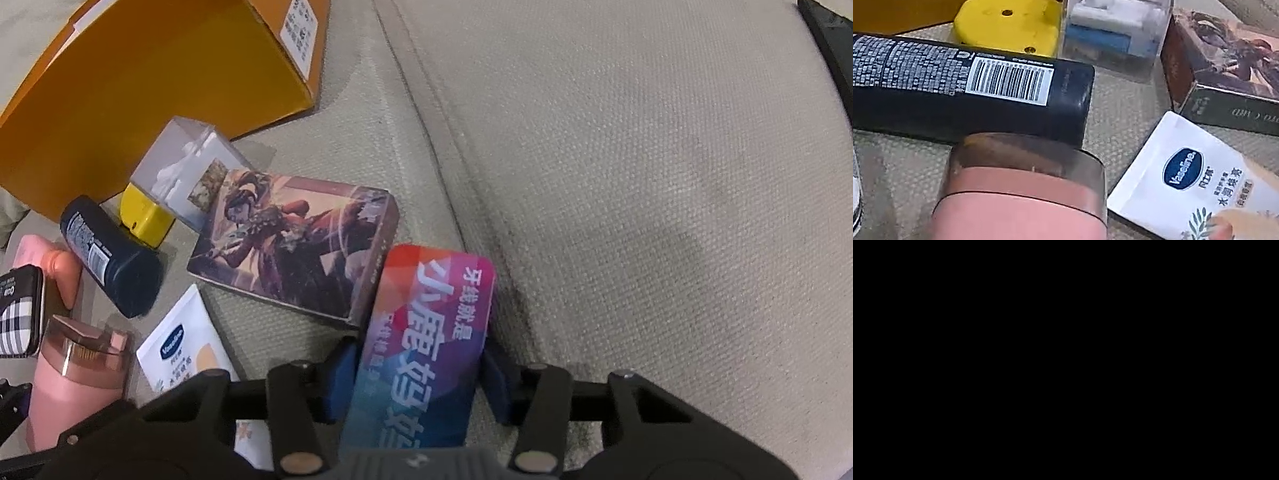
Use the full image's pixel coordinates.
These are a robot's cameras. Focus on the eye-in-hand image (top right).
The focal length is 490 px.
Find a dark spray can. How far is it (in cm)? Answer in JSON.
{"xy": [940, 86], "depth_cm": 17.7}
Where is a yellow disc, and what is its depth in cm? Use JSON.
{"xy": [1006, 20], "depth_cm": 21.5}
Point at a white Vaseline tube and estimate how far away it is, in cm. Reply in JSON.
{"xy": [1250, 218], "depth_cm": 15.5}
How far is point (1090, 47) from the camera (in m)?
0.21
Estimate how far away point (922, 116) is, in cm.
18.2
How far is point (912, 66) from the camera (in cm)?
17.9
